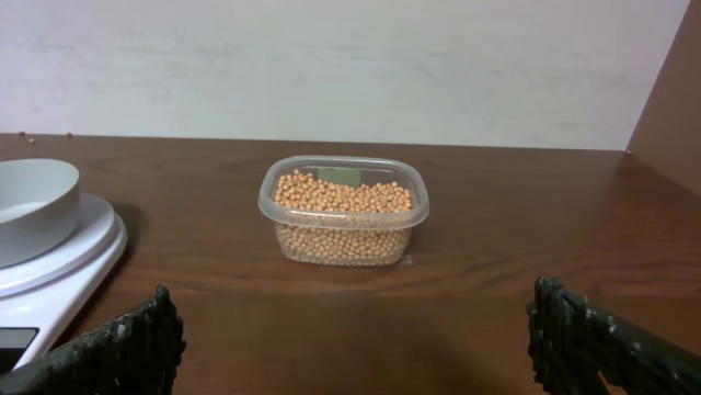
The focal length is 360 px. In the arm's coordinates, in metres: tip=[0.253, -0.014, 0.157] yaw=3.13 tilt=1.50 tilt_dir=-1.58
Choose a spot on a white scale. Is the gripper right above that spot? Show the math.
White scale: pixel (49, 284)
Spot straight below the gripper: below the picture
Offset right in the picture ≈ -0.238 m
Offset up in the picture ≈ 0.147 m
Picture right, in the arm's axes = (cos(yaw), sin(yaw)) = (cos(3.13), sin(3.13)) = (-1.000, 0.012)
Picture up, in the arm's axes = (-sin(yaw), cos(yaw)) = (-0.012, -1.000)
Move = offset right * picture right + offset up * picture up = -0.238 * (-1.000, 0.012) + 0.147 * (-0.012, -1.000) = (0.236, -0.150) m
Goal = tip + move = (0.253, -0.014) + (0.236, -0.150) = (0.489, -0.164) m
Distance to move = sqrt(0.236^2 + (-0.150)^2) = 0.280 m
Lined up (within 0.02 m)? 0.280 >= 0.02, so no
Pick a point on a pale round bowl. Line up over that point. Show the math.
Pale round bowl: pixel (39, 191)
Spot straight below the gripper: below the picture
Offset right in the picture ≈ -0.294 m
Offset up in the picture ≈ 0.229 m
Picture right, in the arm's axes = (cos(yaw), sin(yaw)) = (cos(3.13), sin(3.13)) = (-1.000, 0.012)
Picture up, in the arm's axes = (-sin(yaw), cos(yaw)) = (-0.012, -1.000)
Move = offset right * picture right + offset up * picture up = -0.294 * (-1.000, 0.012) + 0.229 * (-0.012, -1.000) = (0.291, -0.233) m
Goal = tip + move = (0.253, -0.014) + (0.291, -0.233) = (0.544, -0.247) m
Distance to move = sqrt(0.291^2 + (-0.233)^2) = 0.373 m
Lined up before moving (within 0.02 m)? 0.373 >= 0.02, so no
